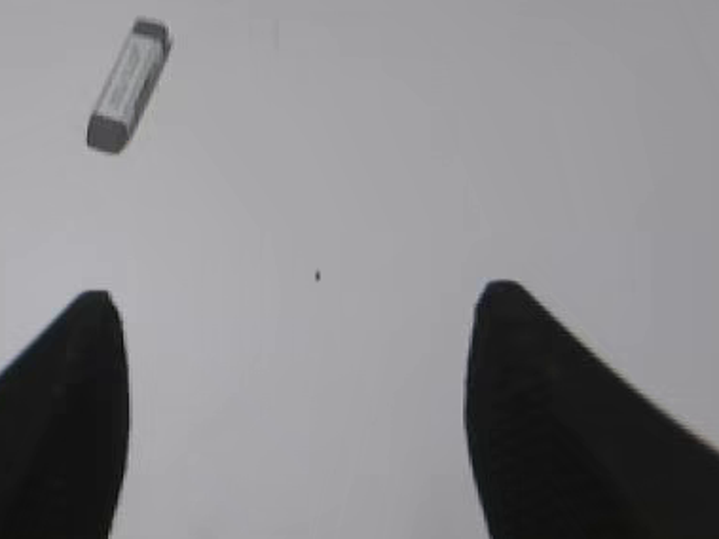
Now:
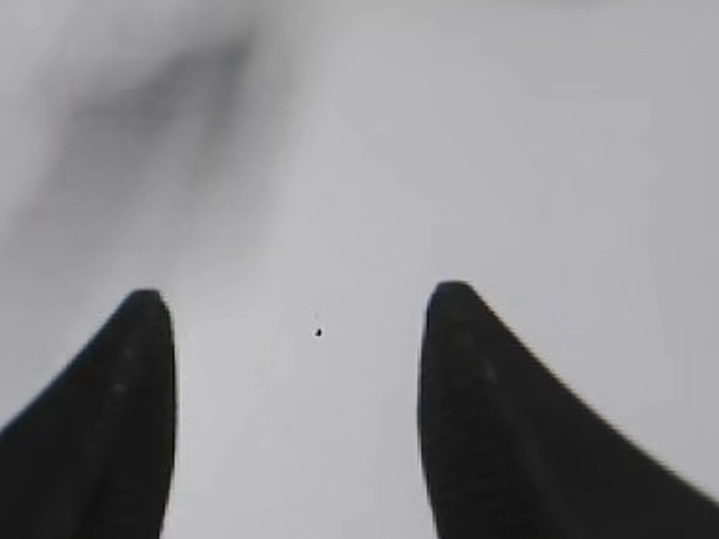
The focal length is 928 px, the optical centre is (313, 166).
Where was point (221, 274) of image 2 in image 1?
[214, 201]
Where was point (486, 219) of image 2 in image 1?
[490, 142]
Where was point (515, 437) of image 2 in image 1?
on the gripper
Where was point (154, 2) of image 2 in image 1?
out of view
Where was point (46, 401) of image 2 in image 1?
on the gripper
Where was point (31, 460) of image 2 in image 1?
on the gripper
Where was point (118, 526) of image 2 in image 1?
on the gripper
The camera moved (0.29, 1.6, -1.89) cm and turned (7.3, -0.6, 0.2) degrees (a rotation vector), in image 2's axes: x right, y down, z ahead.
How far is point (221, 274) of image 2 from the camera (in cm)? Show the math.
Match in image 1: (214, 201)
Lens distortion: small
With the camera's turn undone = (214, 201) rotated by (-7.3, 0.6, -0.2) degrees = (223, 321)
Disparity in y = 321 - 274 = 47 px
Pixels from centre = 321 - 166 = 155 px
Depth = (focal length * move down - pixels from centre * move ahead) / disparity = (928 * 1.6 - 155 * (-1.89)) / 47 = (1484.8 - (-292.95)) / 47 = 1777.75 / 47 = 37.8 cm
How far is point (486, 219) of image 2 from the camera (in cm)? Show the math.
Match in image 1: (490, 142)
Lens distortion: small
With the camera's turn undone = (490, 142) rotated by (-7.3, 0.6, -0.2) degrees = (501, 260)
Disparity in y = 260 - 219 = 41 px
Pixels from centre = 260 - 166 = 94 px
Depth = (focal length * move down - pixels from centre * move ahead) / disparity = (928 * 1.6 - 94 * (-1.89)) / 41 = (1484.8 - (-177.66)) / 41 = 1662.46 / 41 = 40.5 cm
